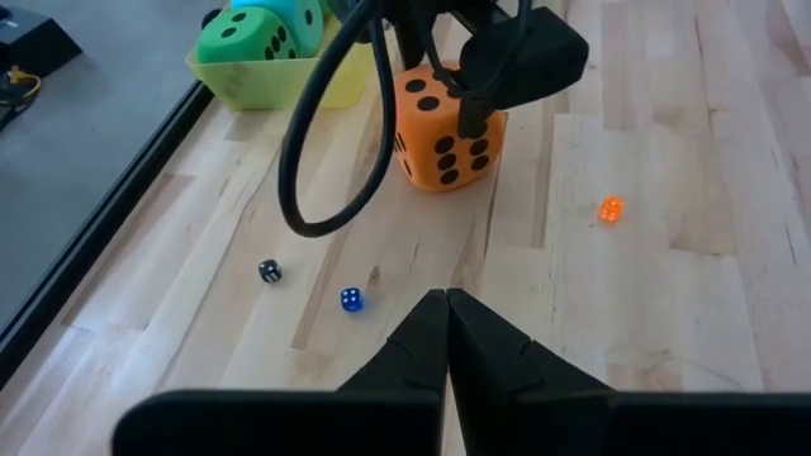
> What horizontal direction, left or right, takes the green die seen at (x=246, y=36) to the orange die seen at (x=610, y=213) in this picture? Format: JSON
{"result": "right"}
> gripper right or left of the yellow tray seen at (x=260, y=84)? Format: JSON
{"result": "right"}
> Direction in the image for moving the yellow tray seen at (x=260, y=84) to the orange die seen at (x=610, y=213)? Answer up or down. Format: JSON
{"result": "down"}
